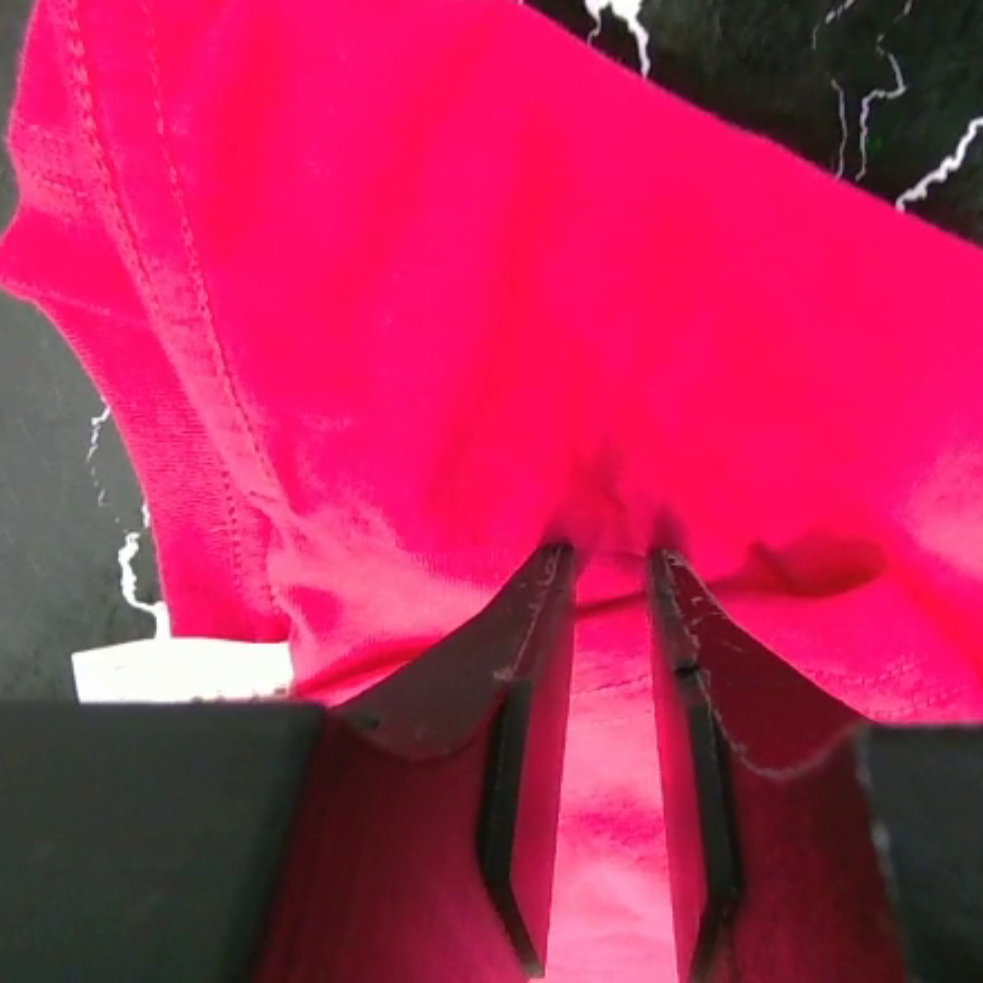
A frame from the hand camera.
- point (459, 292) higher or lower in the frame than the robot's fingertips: higher
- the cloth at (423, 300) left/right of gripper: left
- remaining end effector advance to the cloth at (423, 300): 13 millimeters
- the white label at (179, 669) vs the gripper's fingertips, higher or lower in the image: lower
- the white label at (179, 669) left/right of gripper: left
